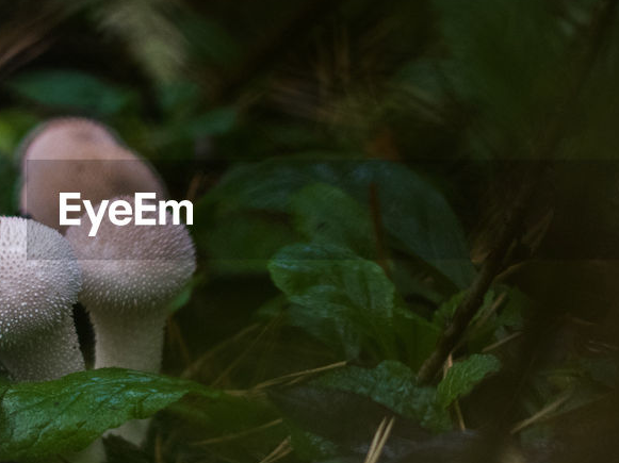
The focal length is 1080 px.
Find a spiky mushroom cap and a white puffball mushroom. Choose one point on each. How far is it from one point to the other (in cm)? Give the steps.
Spiky mushroom cap: at (12, 294), depth ≈ 22.6 cm
White puffball mushroom: at (132, 293), depth ≈ 24.6 cm
Gap in the image plane ≈ 2.3 cm
Depth gap = 24.6 − 22.6 = 2.0 cm
Straight-line distance = √(gap in the image plane² + depth gap²) = √(2.3² + 2.0²) = 3.0 cm
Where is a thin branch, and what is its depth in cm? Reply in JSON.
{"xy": [530, 178], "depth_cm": 21.5}
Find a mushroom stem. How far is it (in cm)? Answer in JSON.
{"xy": [129, 352], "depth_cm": 26.3}
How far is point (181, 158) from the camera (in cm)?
35.2
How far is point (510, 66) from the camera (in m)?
0.294
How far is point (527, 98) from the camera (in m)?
0.289
